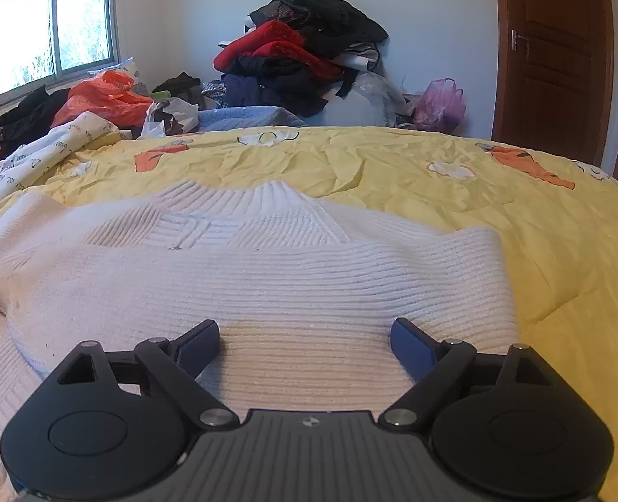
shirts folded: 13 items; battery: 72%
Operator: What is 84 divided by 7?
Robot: 84 divided by 7 is 12.
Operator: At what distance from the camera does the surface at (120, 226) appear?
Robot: 21.9 cm
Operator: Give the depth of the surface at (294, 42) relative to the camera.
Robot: 129.6 cm
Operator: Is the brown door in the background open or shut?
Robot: The brown door looks shut.
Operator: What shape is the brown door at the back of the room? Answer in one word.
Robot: Rectangular
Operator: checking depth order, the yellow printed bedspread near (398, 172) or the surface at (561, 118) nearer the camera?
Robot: the yellow printed bedspread near (398, 172)
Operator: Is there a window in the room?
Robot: Yes, on the left.
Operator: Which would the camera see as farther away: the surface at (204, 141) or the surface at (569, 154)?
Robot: the surface at (569, 154)
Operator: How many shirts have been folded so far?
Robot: 13 items
